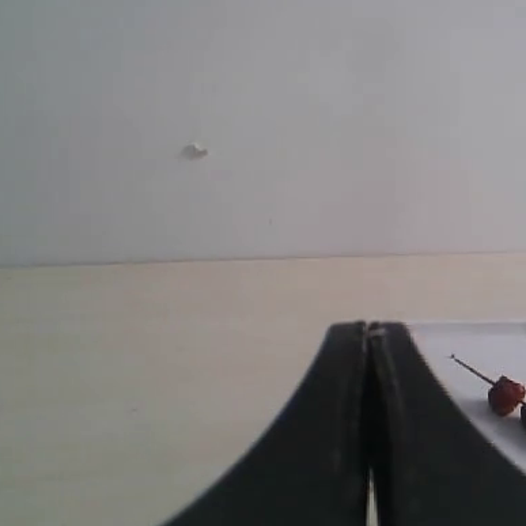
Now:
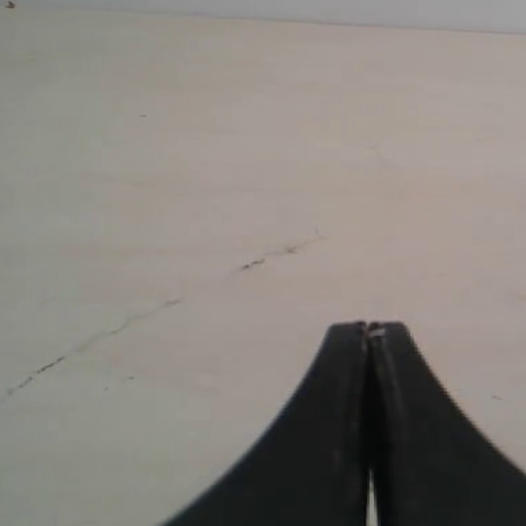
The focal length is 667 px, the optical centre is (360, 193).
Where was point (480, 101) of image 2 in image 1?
[247, 335]
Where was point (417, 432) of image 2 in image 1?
on the gripper
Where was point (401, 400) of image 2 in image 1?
on the gripper
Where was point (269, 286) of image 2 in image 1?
out of view
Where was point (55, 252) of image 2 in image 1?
out of view
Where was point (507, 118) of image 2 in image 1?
[273, 352]
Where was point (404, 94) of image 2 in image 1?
[171, 336]
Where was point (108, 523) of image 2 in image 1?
out of view
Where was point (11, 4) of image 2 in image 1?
out of view
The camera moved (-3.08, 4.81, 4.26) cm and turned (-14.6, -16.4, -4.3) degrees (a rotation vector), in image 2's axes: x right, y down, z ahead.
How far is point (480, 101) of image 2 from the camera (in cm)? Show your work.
In image 1: (247, 335)
Lens distortion: small
With the camera's turn undone = (247, 335) rotated by (14.6, 16.4, 4.3) degrees = (437, 160)
Shift in y = 160 - 101 = 59 px
Pixels from centre = 160 - 193 = -33 px
Depth = (focal length × move down - pixels from centre × move ahead) / shift = (667 × 4.81 - (-33) × 4.26) / 59 = (3208.27 - (-140.58)) / 59 = 3348.85 / 59 = 56.8 cm
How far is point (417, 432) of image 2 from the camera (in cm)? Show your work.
In image 1: it moves with the camera, so can't triangulate
Depth ≈ 8.0 cm
